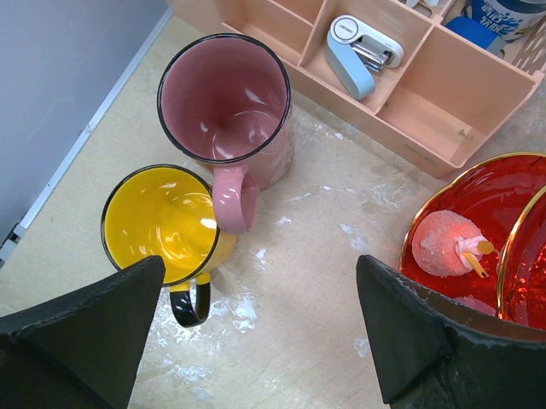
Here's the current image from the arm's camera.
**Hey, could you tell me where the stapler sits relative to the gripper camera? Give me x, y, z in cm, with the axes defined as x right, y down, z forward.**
(6.8, -13.3, 28.0)

